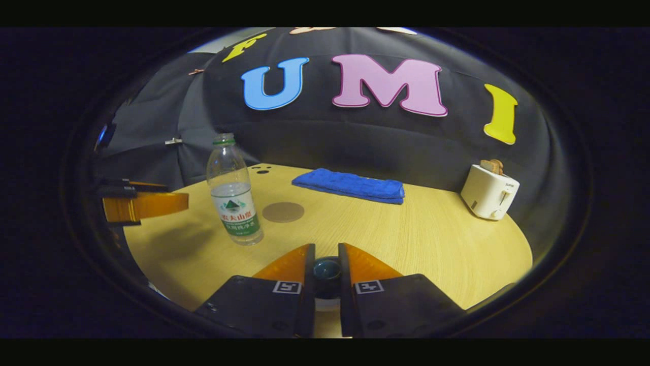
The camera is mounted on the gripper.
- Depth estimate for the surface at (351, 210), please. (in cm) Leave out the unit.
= 37.4
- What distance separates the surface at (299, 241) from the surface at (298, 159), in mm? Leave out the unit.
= 480
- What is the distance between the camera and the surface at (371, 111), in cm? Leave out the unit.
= 42.0
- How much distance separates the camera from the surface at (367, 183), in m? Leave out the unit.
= 0.492
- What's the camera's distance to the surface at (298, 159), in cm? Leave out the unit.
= 65.3
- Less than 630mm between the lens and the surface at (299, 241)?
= yes
